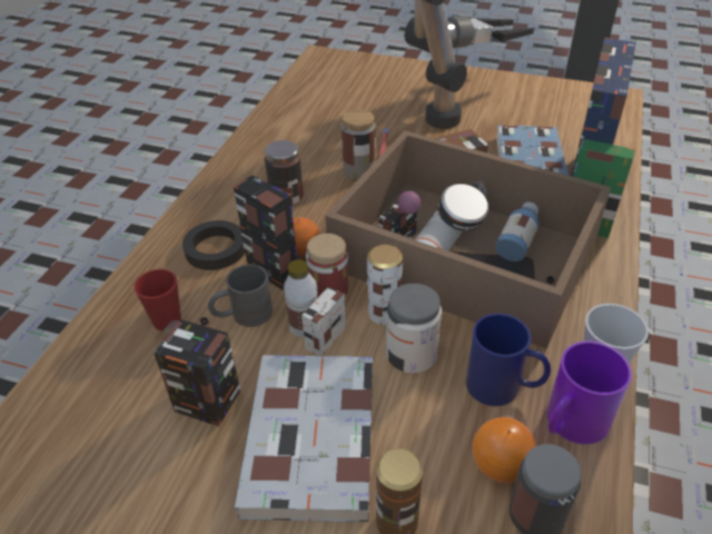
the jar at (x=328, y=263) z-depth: 107 cm
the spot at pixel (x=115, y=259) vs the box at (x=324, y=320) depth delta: 119 cm
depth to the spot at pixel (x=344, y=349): 106 cm
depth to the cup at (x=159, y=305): 104 cm
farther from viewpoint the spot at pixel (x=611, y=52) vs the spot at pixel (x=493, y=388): the spot at pixel (x=611, y=52)
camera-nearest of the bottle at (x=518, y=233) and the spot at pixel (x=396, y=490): the spot at pixel (x=396, y=490)
